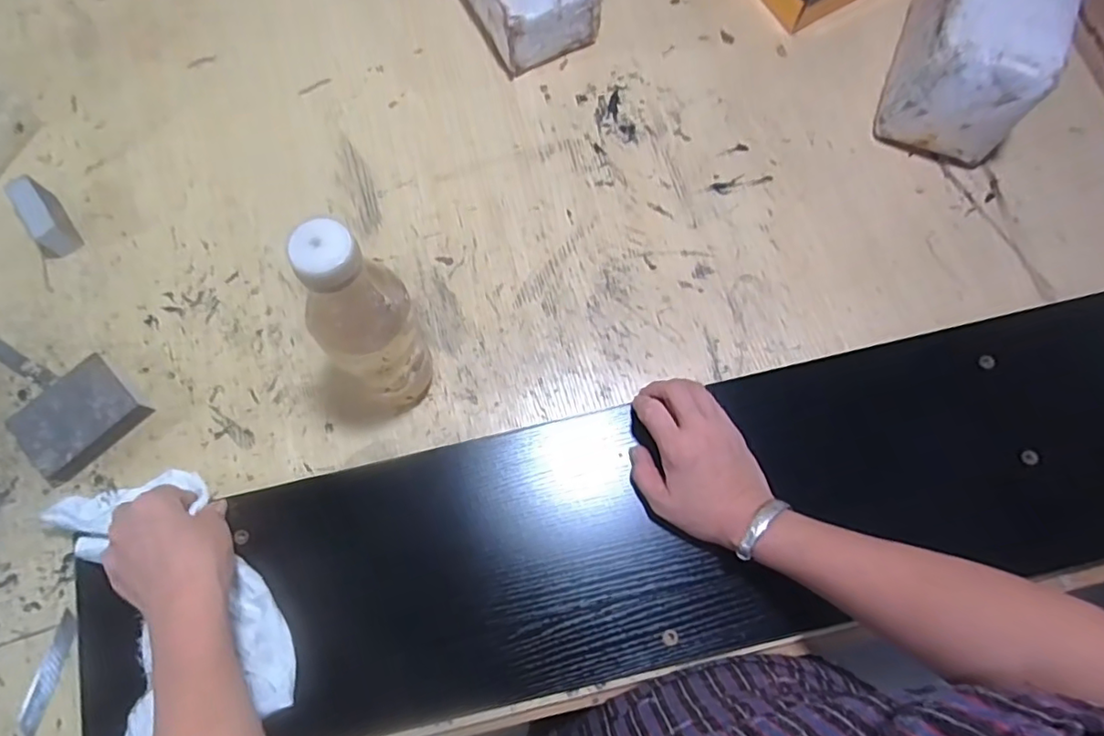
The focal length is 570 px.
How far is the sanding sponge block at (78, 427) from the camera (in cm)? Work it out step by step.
Edges: (27, 459), (121, 381)
Actual size ≈ 11.0 cm
Size in pixels = √((121 - 27)² + (459 - 381)²) = 122 px
Depth = focal length × actual size / size in pixels = 570 × 11.0 / 122 = 51.4 cm
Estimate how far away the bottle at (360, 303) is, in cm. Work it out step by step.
Edges: (298, 225), (419, 401)
Actual size ≈ 16.1 cm
Size in pixels = √((419 - 298)² + (401 - 225)²) = 214 px
Depth = focal length × actual size / size in pixels = 570 × 16.1 / 214 = 42.9 cm
